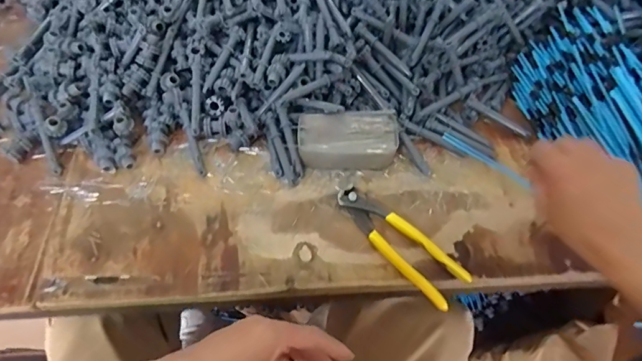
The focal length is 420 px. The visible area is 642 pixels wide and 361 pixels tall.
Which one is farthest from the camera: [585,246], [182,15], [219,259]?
[182,15]

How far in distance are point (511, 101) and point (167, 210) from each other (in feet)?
1.547

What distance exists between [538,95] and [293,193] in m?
0.342

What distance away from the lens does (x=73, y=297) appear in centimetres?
43.1

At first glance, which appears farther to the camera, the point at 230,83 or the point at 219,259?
the point at 230,83

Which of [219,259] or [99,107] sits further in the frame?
[99,107]

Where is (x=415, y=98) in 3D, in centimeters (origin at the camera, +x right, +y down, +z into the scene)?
(12.2, -10.6, 53.8)

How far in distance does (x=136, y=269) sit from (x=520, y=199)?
0.444 meters

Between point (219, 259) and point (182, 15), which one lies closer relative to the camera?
point (219, 259)

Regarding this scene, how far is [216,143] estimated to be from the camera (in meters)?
0.534

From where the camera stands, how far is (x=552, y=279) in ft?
1.517

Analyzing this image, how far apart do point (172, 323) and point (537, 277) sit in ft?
1.372

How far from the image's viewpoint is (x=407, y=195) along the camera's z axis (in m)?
0.504

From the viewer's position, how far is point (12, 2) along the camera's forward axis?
2.122 feet

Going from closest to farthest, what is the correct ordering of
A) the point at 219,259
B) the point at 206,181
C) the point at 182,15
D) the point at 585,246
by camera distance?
the point at 585,246 → the point at 219,259 → the point at 206,181 → the point at 182,15

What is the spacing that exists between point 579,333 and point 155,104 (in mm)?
841

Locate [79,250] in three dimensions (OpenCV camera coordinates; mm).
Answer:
(-262, 76, 454)

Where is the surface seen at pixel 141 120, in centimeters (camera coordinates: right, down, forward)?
(-22.7, -7.6, 52.9)

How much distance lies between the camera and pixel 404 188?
1.671 ft

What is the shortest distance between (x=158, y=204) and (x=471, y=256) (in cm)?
35.9

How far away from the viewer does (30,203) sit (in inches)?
18.92

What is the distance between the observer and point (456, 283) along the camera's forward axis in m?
0.448

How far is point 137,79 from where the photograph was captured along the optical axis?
1.728 ft
